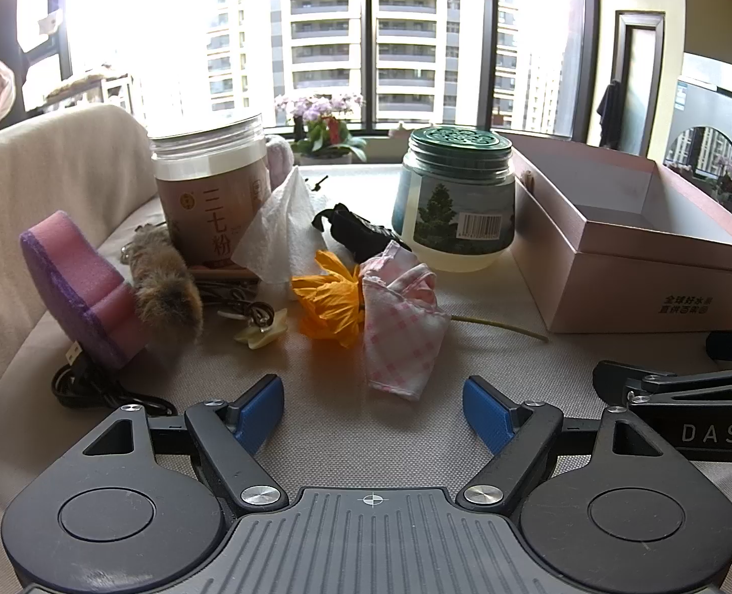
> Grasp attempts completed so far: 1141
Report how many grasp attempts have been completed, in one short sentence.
So far, 1141 grasp attempts have been completed.
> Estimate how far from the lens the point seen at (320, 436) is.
14.1 cm
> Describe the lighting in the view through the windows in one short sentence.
The daylight outside is very bright and partly overexposed.
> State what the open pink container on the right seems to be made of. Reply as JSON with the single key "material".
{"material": "cardboard"}
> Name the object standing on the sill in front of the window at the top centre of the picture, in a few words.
A potted plant with pink flowers
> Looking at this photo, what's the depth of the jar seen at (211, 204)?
19.8 cm
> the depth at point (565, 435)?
8.3 cm
